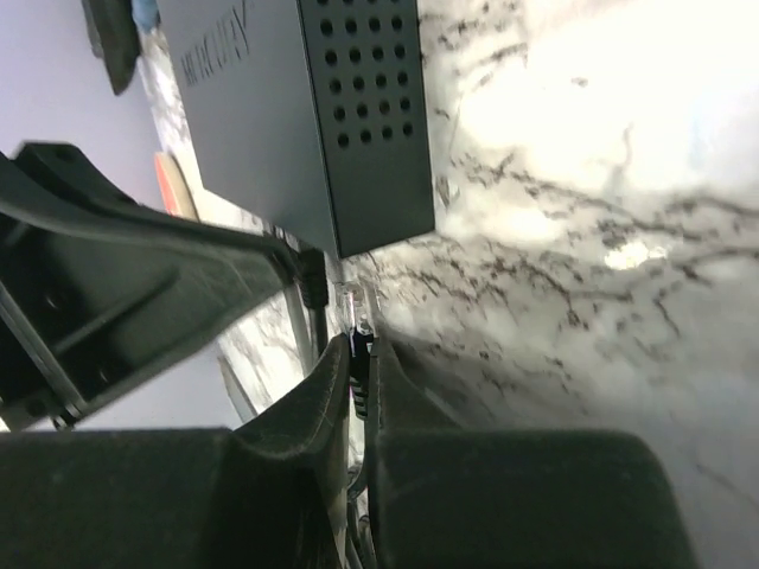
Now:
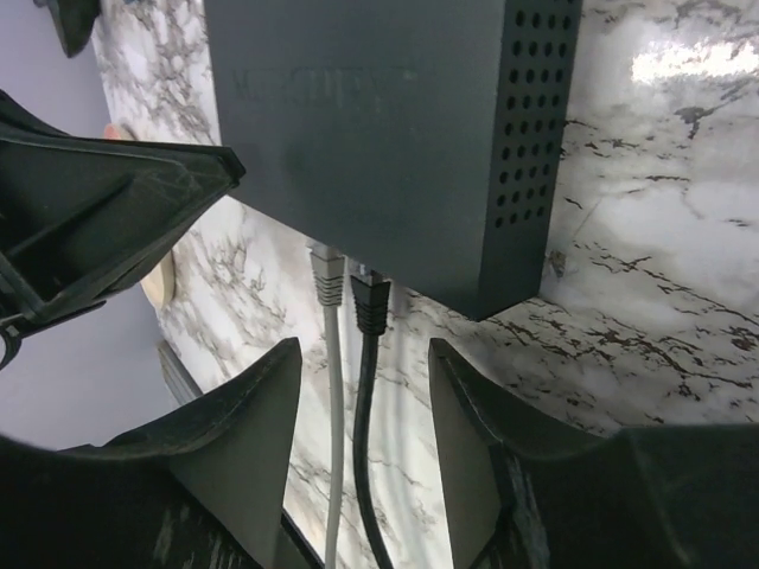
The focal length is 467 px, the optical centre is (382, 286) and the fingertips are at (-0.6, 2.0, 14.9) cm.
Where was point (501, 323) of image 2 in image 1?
[415, 274]
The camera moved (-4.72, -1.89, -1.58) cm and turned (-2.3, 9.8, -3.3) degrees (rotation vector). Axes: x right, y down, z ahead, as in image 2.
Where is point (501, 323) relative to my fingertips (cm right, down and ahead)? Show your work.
In image 1: (415, 274)
Lens distortion: small
Corrected for the turn = (415, 274) rotated by (2.3, -9.8, 3.3) degrees = (336, 255)
Parallax in x = 336 - 501 = -165 px
Pixels from centre = 336 - 382 = -46 px
Depth = (focal length * move right - pixels from centre * move ahead) / parallax = (467 * (-4.72) - (-46) * (-1.58)) / (-165) = (-2204.24 - 72.68) / (-165) = -2276.92 / (-165) = 13.8 cm
Right of the camera = (x - centre x) * depth / focal length = (501 - 382) * 13.8 / 467 = 3.5 cm
Down from the camera = (y - centre y) * depth / focal length = (323 - 286) * 13.8 / 467 = 1.1 cm
Offset = (right, down, depth) - fingertips = (3.5, 1.1, 13.8) - (-0.6, 2.0, 14.9) = (4.1, -0.9, -1.1) cm
Is that point where the fingertips would close? maybe
